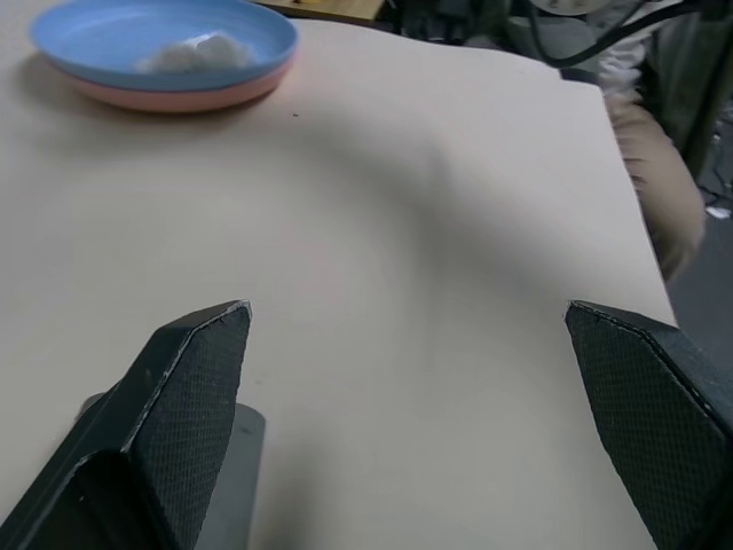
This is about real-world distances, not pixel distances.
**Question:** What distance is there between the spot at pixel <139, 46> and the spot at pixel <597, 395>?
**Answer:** About 43 cm.

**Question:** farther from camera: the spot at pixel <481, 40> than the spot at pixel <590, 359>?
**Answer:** Yes.

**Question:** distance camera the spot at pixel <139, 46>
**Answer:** About 37 cm.

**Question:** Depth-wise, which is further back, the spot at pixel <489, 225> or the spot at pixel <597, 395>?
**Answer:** The spot at pixel <489, 225>.

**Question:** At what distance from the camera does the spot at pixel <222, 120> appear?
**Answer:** About 32 cm.

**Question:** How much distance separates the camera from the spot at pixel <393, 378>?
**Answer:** About 19 cm.

